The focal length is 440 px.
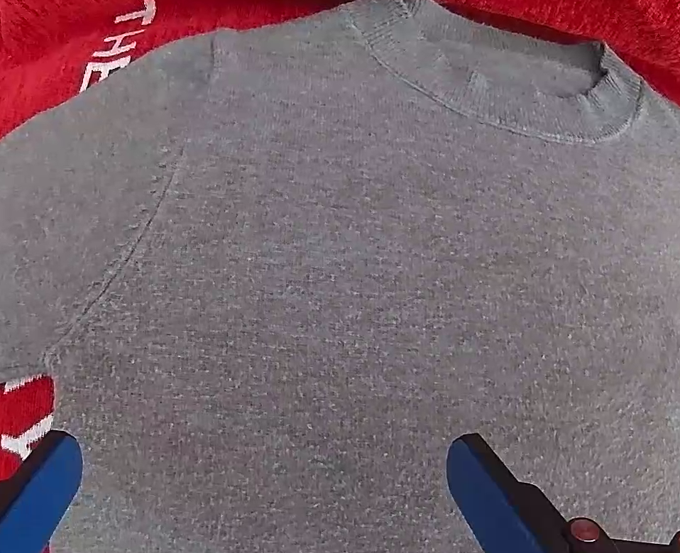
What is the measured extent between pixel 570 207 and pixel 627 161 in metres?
0.061

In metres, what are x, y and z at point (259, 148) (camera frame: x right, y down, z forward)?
(-0.036, -0.060, 0.196)

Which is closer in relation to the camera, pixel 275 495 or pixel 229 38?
pixel 275 495

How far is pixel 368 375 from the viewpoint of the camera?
17.2 cm

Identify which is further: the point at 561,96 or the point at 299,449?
the point at 561,96

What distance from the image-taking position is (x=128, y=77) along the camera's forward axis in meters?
0.207

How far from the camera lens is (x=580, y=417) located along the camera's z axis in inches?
6.66

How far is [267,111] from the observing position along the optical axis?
202mm

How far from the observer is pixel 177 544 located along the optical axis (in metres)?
0.143

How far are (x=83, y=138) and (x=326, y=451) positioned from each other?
0.195m

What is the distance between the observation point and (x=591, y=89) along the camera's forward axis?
0.736ft

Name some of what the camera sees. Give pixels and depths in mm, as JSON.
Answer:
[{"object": "grey sweater", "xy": [365, 321], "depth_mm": 178}]

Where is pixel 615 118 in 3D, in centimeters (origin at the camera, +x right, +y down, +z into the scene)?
(17.1, -9.6, 21.6)

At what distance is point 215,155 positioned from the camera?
0.194 meters

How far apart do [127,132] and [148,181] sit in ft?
0.112

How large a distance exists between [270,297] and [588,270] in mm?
152

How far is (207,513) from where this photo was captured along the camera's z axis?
0.149m
